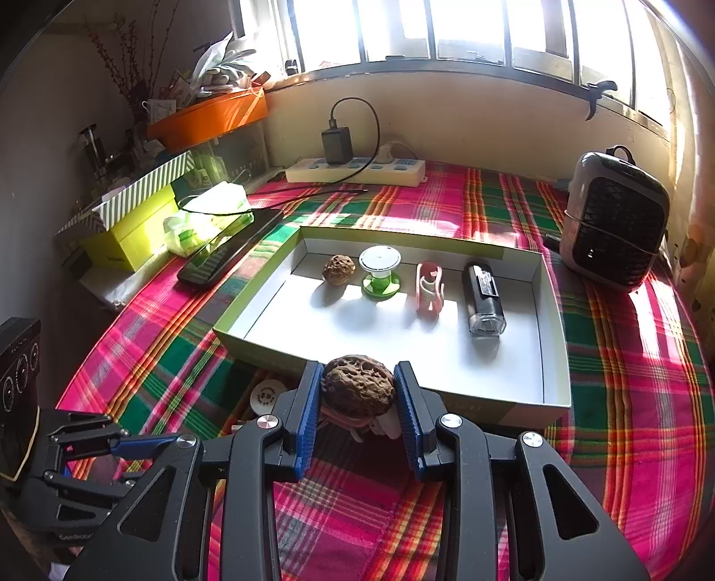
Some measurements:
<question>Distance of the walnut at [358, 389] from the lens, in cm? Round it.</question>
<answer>10 cm</answer>
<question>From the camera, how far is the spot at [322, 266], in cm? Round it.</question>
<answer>28 cm</answer>
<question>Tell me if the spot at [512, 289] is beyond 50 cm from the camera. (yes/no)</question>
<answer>no</answer>
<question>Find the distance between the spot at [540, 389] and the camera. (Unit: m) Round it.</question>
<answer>0.15 m</answer>
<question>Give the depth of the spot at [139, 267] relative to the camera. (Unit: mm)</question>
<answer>357 mm</answer>
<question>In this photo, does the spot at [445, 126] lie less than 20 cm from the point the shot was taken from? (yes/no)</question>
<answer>no</answer>
